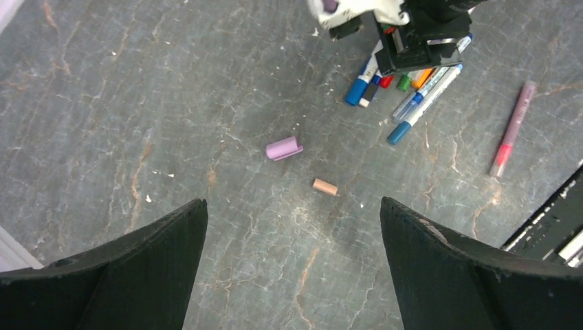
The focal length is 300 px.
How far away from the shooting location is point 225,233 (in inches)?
15.66

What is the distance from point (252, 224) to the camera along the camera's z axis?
0.39m

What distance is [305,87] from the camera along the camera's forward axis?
1.248ft

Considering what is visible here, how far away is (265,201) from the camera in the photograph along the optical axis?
391mm

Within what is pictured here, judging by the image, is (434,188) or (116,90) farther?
(116,90)

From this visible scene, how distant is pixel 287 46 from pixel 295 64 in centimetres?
2.5

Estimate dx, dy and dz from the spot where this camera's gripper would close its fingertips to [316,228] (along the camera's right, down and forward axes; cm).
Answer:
(2.8, 6.3, 23.6)

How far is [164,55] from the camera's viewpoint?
15.64 inches

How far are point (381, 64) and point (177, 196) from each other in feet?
1.01

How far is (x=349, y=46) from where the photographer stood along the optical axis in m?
0.37

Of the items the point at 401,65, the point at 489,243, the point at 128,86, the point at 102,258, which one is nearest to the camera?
the point at 102,258

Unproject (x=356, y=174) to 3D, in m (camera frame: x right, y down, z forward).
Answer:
(0.077, 0.011, 0.378)

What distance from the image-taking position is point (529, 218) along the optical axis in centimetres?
36.0

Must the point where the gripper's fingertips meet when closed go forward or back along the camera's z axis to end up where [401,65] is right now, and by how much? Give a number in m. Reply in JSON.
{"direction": "forward", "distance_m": 0.089}

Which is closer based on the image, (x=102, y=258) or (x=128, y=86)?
(x=102, y=258)

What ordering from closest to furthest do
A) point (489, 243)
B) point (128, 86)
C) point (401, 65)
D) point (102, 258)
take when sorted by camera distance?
point (102, 258) < point (401, 65) < point (489, 243) < point (128, 86)

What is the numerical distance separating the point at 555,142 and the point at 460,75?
0.453 ft

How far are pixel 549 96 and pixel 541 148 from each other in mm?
62

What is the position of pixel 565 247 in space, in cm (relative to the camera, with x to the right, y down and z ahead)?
(32.5, 9.8, 35.6)

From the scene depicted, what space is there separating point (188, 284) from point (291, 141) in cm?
25.8

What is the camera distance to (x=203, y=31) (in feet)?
1.28

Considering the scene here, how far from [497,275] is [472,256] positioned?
0.01 metres

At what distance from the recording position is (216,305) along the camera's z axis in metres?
0.40

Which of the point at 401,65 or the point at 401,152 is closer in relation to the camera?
the point at 401,65

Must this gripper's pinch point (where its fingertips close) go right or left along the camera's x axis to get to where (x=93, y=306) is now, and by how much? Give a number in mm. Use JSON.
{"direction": "left", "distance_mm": 43}

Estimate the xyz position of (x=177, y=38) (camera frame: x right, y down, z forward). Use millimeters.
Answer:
(-158, -171, 395)

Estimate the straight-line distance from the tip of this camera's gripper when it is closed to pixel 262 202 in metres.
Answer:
0.25
